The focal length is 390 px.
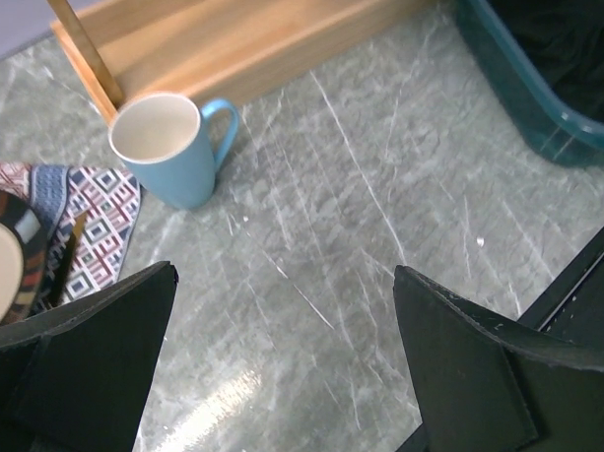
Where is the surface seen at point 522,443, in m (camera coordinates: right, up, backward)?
(0.038, -0.038, -0.067)

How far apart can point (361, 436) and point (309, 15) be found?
0.54 meters

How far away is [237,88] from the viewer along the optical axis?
46.2 centimetres

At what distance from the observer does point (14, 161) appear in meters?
0.47

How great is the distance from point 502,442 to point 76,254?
1.409ft

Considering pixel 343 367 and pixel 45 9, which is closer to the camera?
pixel 343 367

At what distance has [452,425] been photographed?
0.302ft

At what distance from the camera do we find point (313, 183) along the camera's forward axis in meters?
0.43

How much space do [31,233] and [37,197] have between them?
58 mm

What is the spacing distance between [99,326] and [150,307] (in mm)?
31

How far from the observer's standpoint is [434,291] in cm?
11.1

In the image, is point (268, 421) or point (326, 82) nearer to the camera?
point (268, 421)

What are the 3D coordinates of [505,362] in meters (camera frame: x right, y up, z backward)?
(0.037, -0.025, -0.069)

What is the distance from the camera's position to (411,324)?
126mm

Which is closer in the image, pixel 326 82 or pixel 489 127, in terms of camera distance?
pixel 489 127

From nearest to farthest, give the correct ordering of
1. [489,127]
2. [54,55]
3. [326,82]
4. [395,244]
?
[395,244] → [489,127] → [326,82] → [54,55]

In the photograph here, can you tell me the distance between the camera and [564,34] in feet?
1.47

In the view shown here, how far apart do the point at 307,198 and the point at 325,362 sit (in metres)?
0.17

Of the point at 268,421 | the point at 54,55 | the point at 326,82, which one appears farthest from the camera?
the point at 54,55

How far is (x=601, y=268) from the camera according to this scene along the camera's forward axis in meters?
0.37

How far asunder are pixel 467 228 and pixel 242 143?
0.27 meters

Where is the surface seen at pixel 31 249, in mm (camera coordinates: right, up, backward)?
(-276, -24, -387)

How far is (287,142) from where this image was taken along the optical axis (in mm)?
461
